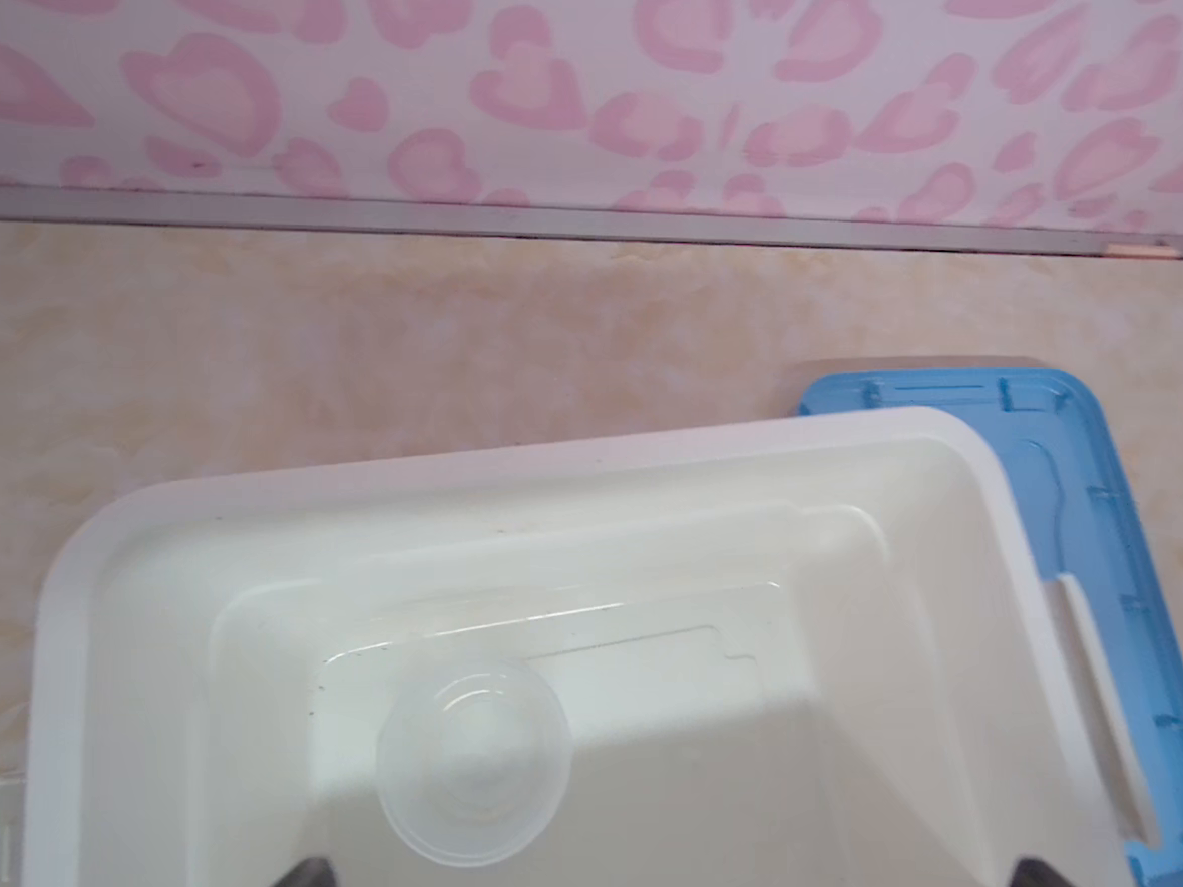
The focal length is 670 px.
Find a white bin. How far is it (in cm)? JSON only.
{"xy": [767, 594], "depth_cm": 41.4}
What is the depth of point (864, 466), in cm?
28.6
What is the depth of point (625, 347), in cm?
44.6
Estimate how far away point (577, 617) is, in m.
0.39
